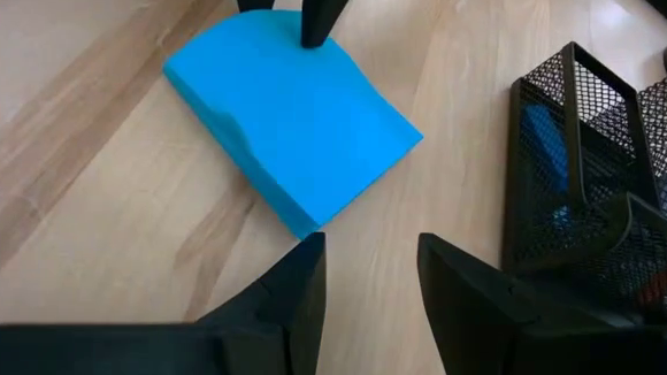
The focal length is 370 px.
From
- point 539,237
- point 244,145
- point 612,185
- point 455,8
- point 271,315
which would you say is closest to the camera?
point 271,315

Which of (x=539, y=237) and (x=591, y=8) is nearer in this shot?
(x=539, y=237)

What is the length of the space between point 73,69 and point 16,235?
2.07 inches

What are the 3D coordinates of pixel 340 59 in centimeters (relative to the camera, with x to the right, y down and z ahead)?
(0.3, -5.1, 14.7)

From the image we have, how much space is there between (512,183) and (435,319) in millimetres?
113

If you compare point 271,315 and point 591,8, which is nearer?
point 271,315

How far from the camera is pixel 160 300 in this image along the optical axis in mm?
101

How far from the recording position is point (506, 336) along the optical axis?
2.39 inches

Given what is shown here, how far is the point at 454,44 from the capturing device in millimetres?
212

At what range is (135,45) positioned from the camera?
0.12m

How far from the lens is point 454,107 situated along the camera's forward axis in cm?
19.0

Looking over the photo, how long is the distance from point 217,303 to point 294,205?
0.04 metres

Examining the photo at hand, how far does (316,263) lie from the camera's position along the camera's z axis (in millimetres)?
83

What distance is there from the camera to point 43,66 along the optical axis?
0.11m

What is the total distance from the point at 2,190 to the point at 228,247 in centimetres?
5.9

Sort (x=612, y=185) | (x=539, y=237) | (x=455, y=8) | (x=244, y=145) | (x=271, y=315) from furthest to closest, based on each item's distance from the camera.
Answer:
1. (x=455, y=8)
2. (x=612, y=185)
3. (x=539, y=237)
4. (x=244, y=145)
5. (x=271, y=315)

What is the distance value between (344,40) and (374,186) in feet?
0.24

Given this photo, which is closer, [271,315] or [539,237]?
[271,315]

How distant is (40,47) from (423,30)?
0.565 ft

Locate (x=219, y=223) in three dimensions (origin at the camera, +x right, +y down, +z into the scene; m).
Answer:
(-0.036, 0.011, 0.116)

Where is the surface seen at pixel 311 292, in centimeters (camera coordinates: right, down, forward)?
(-0.5, 2.2, 7.6)

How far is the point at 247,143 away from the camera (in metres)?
0.11

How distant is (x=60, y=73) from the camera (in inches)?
4.38
